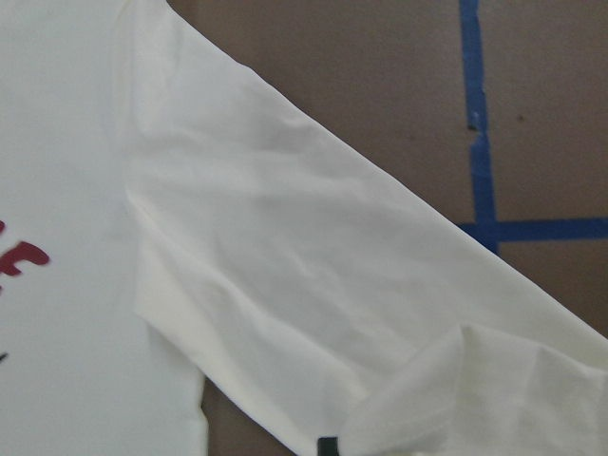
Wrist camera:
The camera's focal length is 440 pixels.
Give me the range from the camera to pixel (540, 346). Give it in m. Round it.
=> 0.20
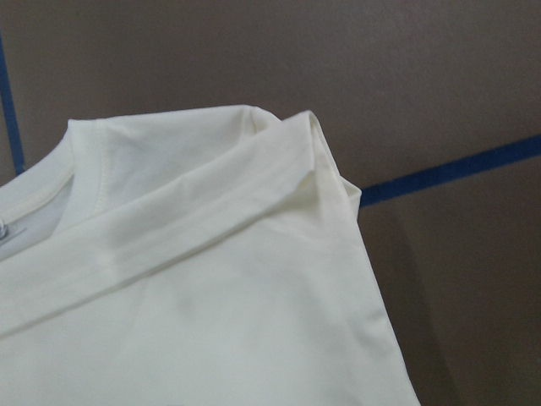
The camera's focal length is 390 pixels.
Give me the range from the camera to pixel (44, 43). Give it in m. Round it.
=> 0.28
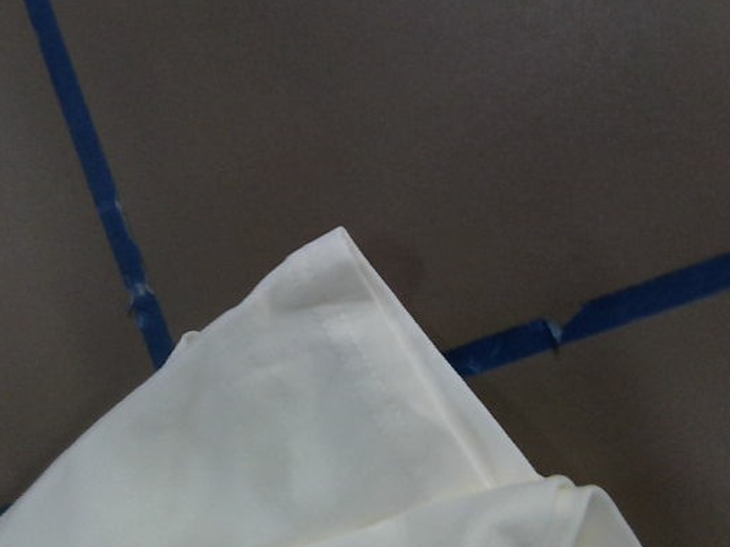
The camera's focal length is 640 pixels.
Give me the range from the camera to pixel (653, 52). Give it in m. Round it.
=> 0.18
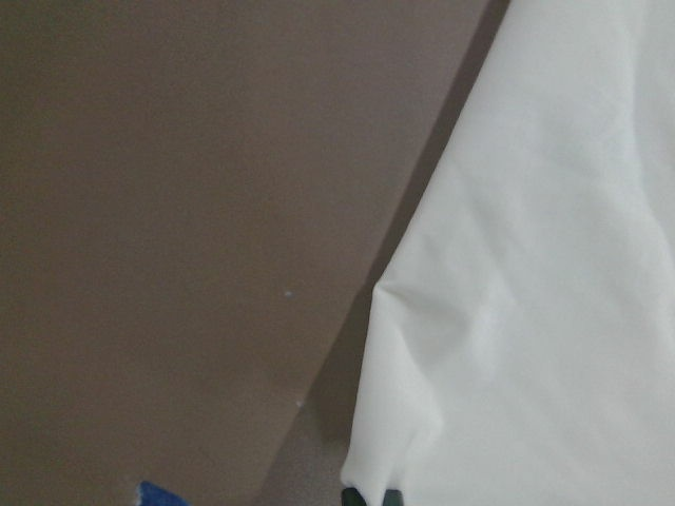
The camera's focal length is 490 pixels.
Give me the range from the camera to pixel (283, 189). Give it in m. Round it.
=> 0.18
